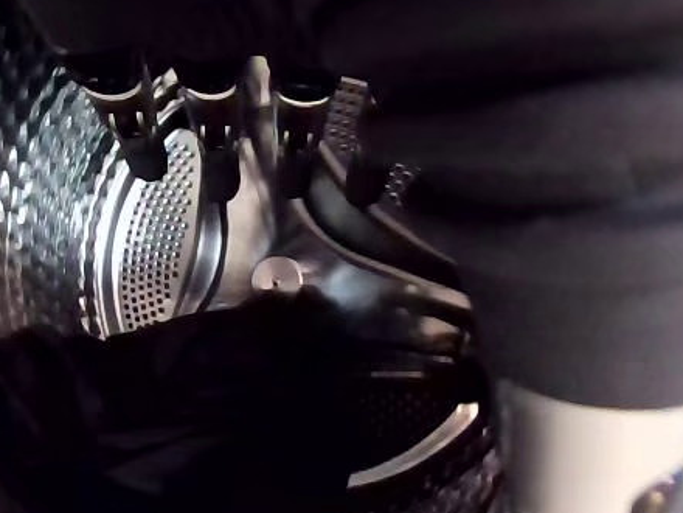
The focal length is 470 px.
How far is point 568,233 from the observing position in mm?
55

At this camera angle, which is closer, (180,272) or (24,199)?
(24,199)

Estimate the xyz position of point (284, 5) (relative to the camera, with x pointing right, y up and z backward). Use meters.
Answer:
(-0.008, 0.034, -0.063)

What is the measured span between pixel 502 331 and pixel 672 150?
28 mm

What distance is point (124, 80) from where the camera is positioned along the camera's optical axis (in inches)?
4.54

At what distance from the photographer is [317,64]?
2.63 inches

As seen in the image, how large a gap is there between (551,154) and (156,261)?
558mm

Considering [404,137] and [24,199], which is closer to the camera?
[404,137]

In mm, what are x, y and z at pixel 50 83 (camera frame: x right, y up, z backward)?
(-236, 140, -363)

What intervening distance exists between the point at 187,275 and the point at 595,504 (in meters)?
0.532

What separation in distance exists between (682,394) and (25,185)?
45.5 centimetres

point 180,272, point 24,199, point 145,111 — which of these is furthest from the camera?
point 180,272

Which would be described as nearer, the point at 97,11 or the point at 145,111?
the point at 97,11

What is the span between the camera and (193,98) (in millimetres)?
128

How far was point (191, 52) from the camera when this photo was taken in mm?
73

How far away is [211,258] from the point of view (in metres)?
0.542

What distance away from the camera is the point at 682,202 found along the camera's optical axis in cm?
5.4

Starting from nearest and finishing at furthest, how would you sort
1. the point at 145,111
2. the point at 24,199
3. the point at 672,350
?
the point at 672,350, the point at 145,111, the point at 24,199

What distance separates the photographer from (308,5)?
6.2 centimetres

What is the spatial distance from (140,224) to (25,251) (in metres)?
0.153

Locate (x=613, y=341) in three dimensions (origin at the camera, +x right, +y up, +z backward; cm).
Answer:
(3.3, -1.0, -6.0)

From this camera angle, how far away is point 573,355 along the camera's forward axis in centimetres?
6.2
